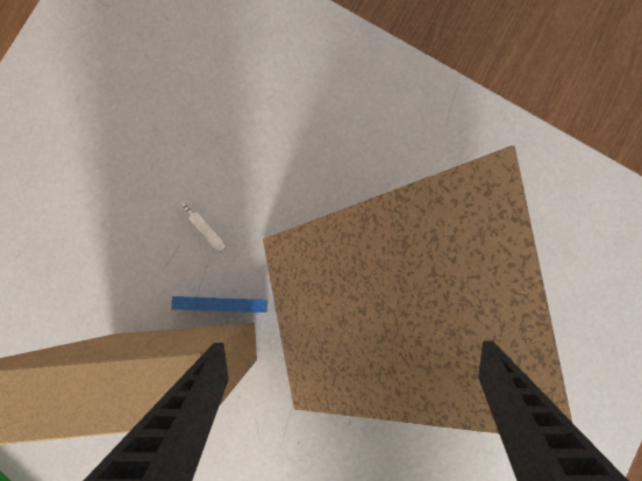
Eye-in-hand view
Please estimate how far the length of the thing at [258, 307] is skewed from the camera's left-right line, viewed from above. 3°.
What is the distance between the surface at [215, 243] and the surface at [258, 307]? 6 centimeters.
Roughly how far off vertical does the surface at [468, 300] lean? 38°.
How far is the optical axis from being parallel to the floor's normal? 6°.
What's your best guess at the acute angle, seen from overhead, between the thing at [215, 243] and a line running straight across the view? 49°.
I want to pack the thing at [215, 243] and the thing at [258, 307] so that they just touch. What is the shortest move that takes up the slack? 4 centimeters.
